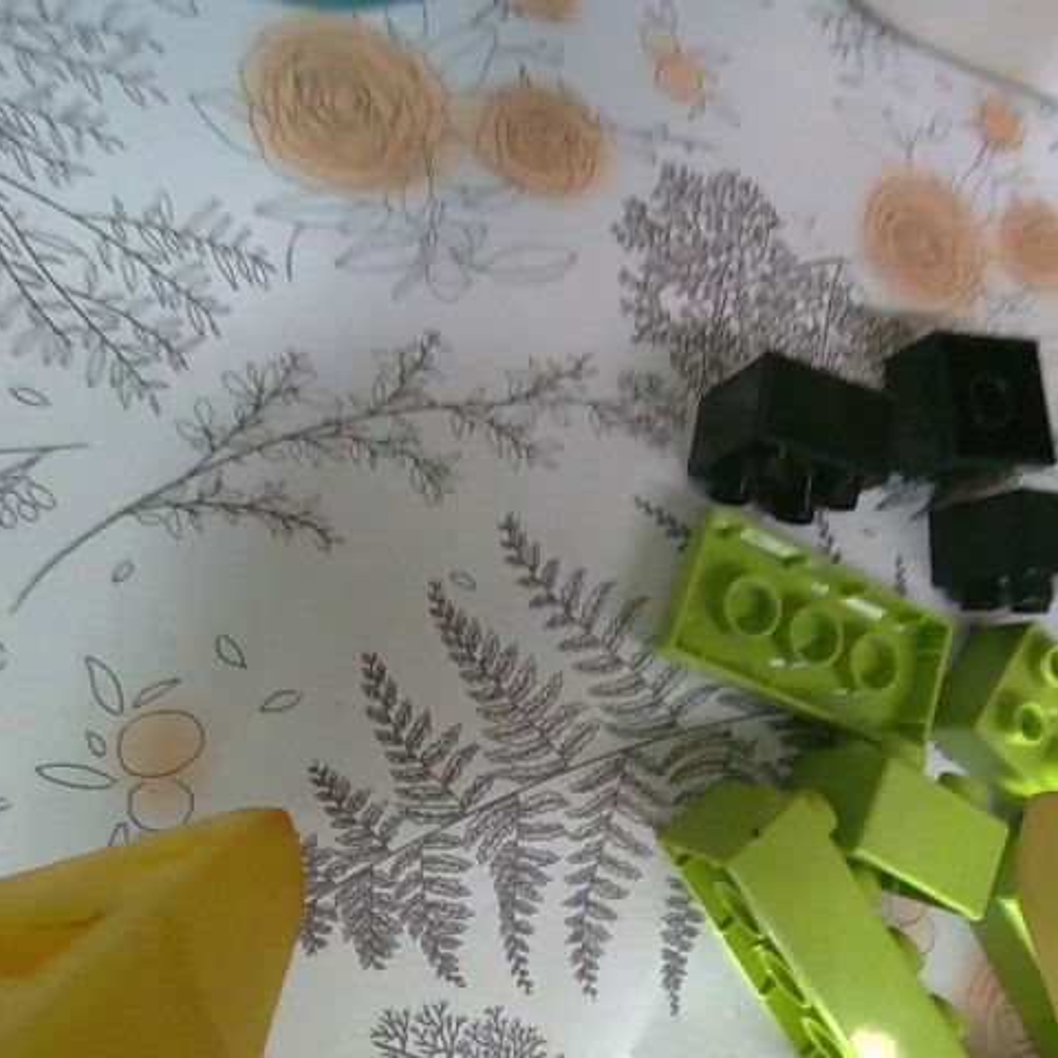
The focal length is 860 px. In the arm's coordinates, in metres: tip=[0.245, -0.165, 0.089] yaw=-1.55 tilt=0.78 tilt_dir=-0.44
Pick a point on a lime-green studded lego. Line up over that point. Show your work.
Lime-green studded lego: at (754, 854)
Going straight down, the gripper lands at: (495, 797)
Gap right in the picture ≈ 0.037 m
Gap up in the picture ≈ -0.009 m
Picture right, in the arm's axes = (cos(yaw), sin(yaw)) = (cos(-1.55), sin(-1.55)) = (0.021, -1.000)
Picture up, in the arm's axes = (-sin(yaw), cos(yaw)) = (1.000, 0.021)
Move = gap right · picture right + gap up · picture up = 0.037 · (0.021, -1.000) + (-0.009) · (1.000, 0.021) = (-0.008, -0.037) m
Goal = tip + move = (0.245, -0.165) + (-0.008, -0.037) = (0.237, -0.202) m
Distance to move = √((-0.008)² + (-0.037)²) = 0.038 m
Lined up before moving (within 0.02 m)? 0.038 ≥ 0.02, so no
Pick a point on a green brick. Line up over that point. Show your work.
Green brick: at (1003, 937)
Going straight down, the gripper lands at: (495, 797)
Gap right in the picture ≈ 0.112 m
Gap up in the picture ≈ -0.034 m
Picture right, in the arm's axes = (cos(yaw), sin(yaw)) = (cos(-1.55), sin(-1.55)) = (0.021, -1.000)
Picture up, in the arm's axes = (-sin(yaw), cos(yaw)) = (1.000, 0.021)
Move = gap right · picture right + gap up · picture up = 0.112 · (0.021, -1.000) + (-0.034) · (1.000, 0.021) = (-0.032, -0.113) m
Goal = tip + move = (0.245, -0.165) + (-0.032, -0.113) = (0.213, -0.278) m
Distance to move = √((-0.032)² + (-0.113)²) = 0.117 m
Lined up before moving (within 0.02 m)? 0.117 ≥ 0.02, so no
